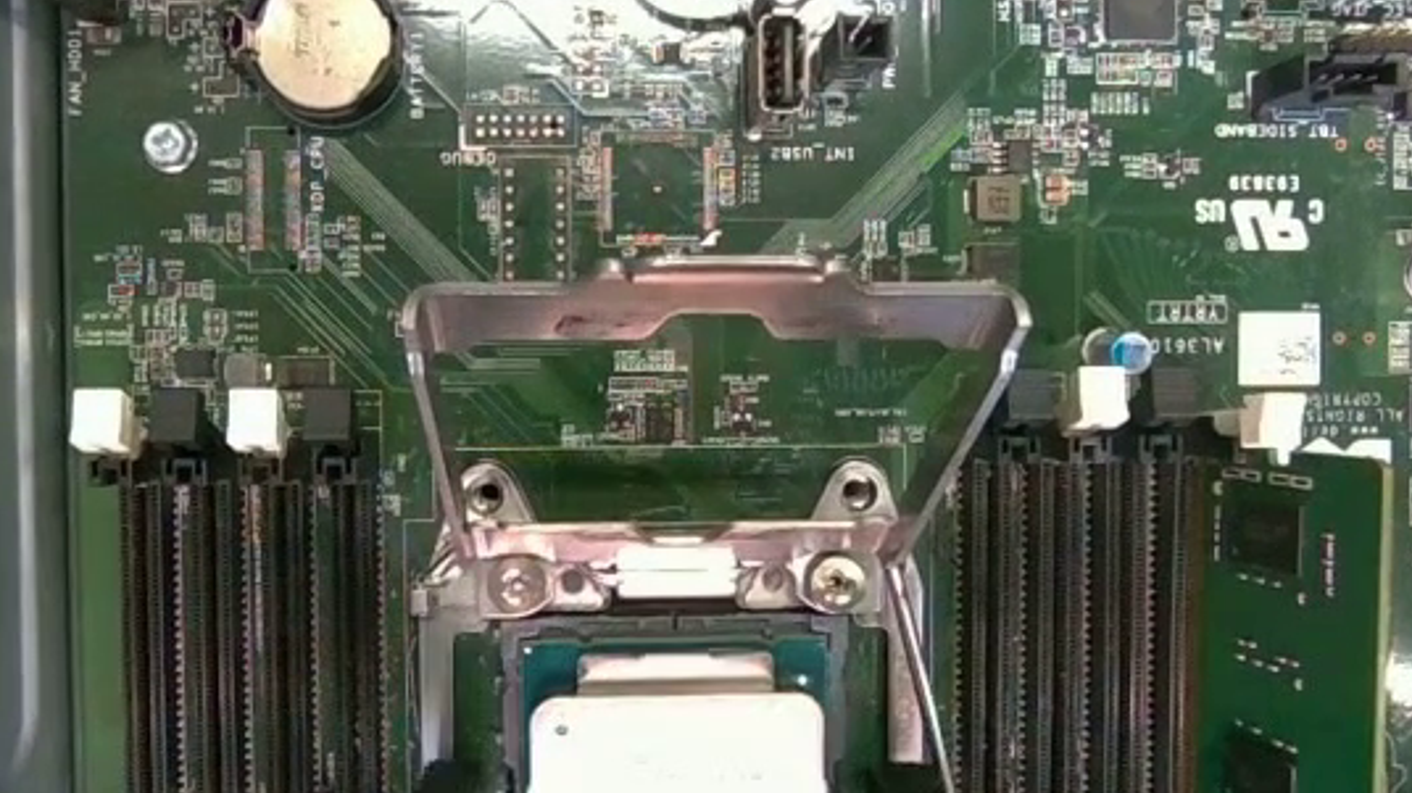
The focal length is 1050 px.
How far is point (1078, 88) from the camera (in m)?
0.159
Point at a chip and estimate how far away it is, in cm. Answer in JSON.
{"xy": [1141, 3], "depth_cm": 15.8}
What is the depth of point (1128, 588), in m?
0.156
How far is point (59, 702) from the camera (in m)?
0.153
